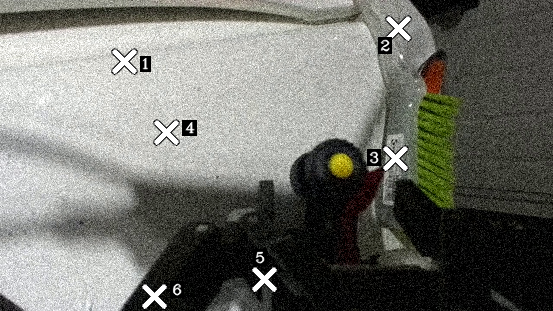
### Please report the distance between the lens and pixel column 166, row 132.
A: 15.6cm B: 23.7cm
A

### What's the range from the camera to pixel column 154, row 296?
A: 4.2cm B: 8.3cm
B

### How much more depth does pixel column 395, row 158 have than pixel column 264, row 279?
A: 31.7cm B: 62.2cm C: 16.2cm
C

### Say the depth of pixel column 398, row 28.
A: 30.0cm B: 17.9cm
A

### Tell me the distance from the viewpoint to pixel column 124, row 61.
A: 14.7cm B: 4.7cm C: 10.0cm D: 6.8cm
A

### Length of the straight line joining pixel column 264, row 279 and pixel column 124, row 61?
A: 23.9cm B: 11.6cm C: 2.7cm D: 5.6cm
B

